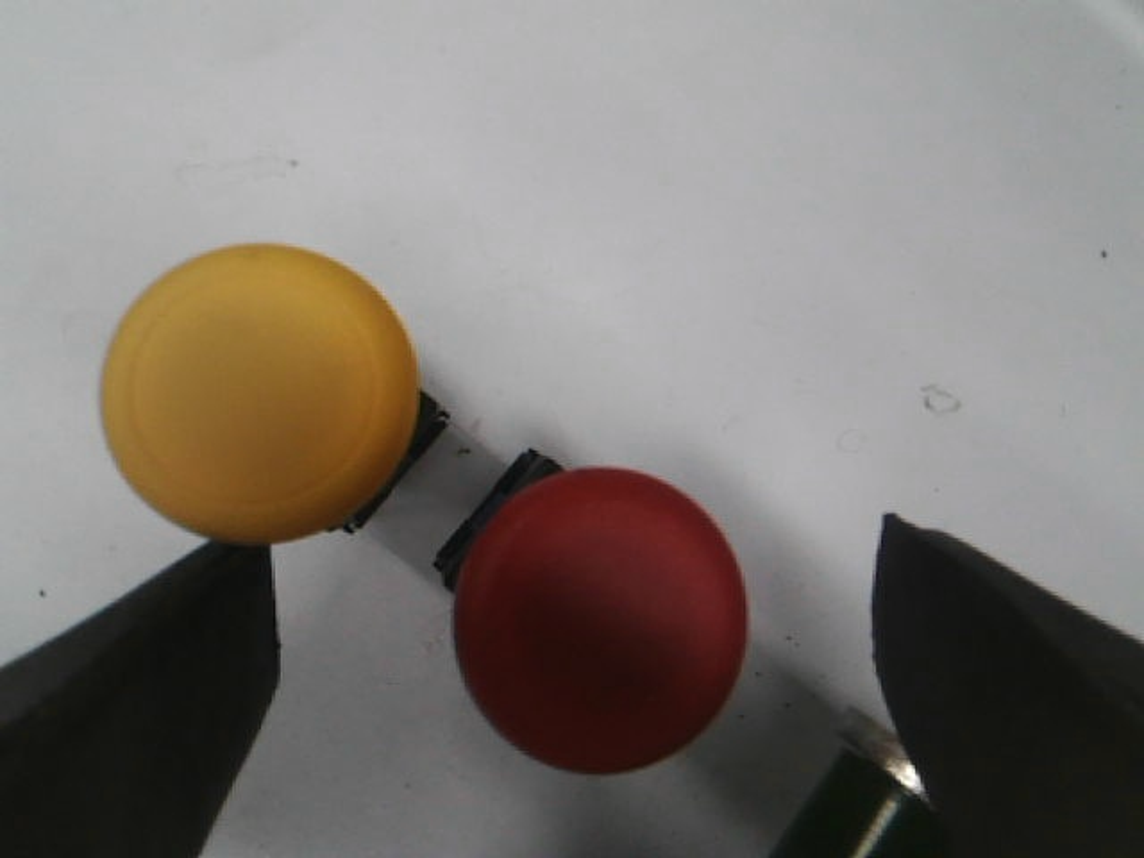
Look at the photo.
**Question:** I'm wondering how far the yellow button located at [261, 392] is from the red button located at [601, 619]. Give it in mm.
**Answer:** The actual distance between the red button located at [601, 619] and the yellow button located at [261, 392] is close to 51 millimeters.

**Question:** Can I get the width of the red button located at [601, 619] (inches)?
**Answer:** To grasp the red button located at [601, 619], the gripper must open about 1.5 inches.

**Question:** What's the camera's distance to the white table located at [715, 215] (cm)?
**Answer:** Seen from the camera, the white table located at [715, 215] lies at a depth of 19.9 centimeters.

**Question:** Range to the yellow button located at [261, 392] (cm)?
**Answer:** The yellow button located at [261, 392] has a depth from the camera of 10.9 centimeters.

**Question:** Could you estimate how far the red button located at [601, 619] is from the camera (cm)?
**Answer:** The depth of the red button located at [601, 619] is 11.1 centimeters.

